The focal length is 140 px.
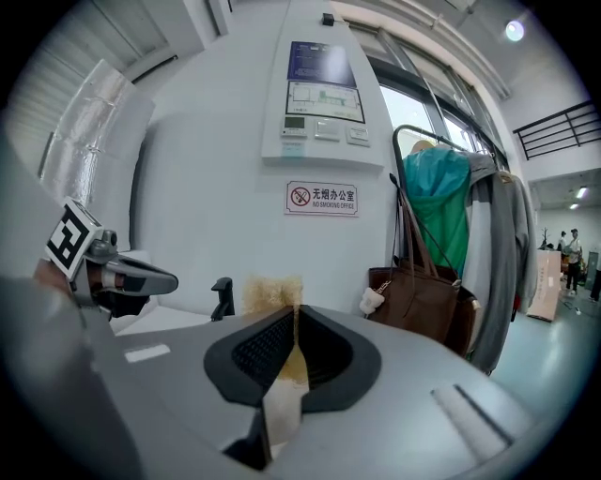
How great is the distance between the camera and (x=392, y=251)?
444mm

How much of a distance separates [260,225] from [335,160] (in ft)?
1.075

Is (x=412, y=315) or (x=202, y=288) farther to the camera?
(x=202, y=288)

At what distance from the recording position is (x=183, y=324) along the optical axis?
35.4 centimetres

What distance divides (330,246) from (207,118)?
0.716 metres

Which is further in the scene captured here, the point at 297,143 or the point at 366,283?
the point at 366,283

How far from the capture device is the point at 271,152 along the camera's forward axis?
40.9 cm

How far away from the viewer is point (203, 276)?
1.465 feet

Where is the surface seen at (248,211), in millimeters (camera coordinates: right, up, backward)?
(-167, 89, -455)

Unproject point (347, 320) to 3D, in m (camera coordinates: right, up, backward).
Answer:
(0.032, -0.053, -0.081)

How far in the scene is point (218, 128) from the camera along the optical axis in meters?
0.430

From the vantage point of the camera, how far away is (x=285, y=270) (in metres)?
0.463

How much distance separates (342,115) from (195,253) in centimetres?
73.0

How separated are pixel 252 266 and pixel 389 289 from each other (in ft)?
1.449

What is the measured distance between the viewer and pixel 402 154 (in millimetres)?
443

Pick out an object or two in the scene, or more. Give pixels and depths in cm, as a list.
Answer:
- brown bag (418,295): 24.1 cm
- sponge (270,292): 12.2 cm

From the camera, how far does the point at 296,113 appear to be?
40.6 centimetres
